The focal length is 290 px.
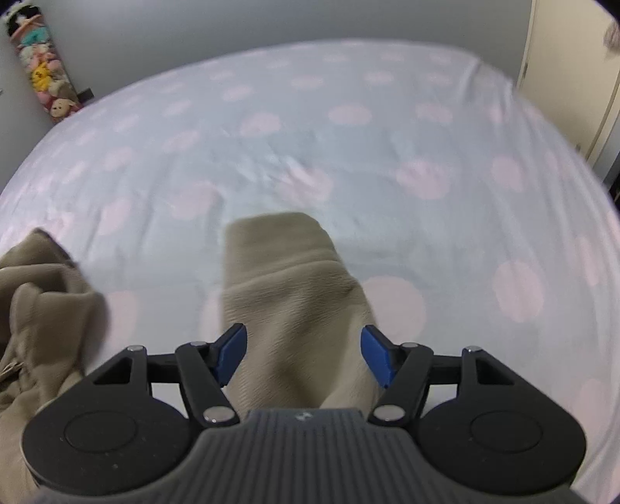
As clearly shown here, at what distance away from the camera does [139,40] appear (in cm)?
109.0

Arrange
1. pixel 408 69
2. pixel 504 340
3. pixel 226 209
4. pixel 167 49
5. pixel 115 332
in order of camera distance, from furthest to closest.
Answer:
1. pixel 167 49
2. pixel 408 69
3. pixel 226 209
4. pixel 115 332
5. pixel 504 340

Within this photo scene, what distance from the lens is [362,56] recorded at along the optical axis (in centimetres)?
59.5

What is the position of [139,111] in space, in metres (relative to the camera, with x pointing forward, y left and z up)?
(0.547, 0.413, 0.365)

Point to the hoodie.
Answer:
[42, 310]

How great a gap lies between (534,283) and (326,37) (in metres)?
1.522

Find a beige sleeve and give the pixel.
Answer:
(291, 287)

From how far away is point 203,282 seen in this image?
0.861 ft

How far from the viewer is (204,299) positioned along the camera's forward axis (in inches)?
9.92

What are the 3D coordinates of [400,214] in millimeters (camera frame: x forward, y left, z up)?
(286, -96, 48)

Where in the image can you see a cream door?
[561,78]

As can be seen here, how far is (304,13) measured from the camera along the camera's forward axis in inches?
41.68

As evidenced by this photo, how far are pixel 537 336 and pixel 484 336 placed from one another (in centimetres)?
6.3

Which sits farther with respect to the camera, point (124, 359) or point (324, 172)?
point (324, 172)

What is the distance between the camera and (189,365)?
0.076 meters

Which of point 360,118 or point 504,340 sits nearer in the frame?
point 504,340

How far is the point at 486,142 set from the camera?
0.354 metres

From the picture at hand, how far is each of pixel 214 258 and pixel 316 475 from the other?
25.7 centimetres

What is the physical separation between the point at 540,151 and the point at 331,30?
4.289ft

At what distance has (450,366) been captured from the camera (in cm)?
7.8
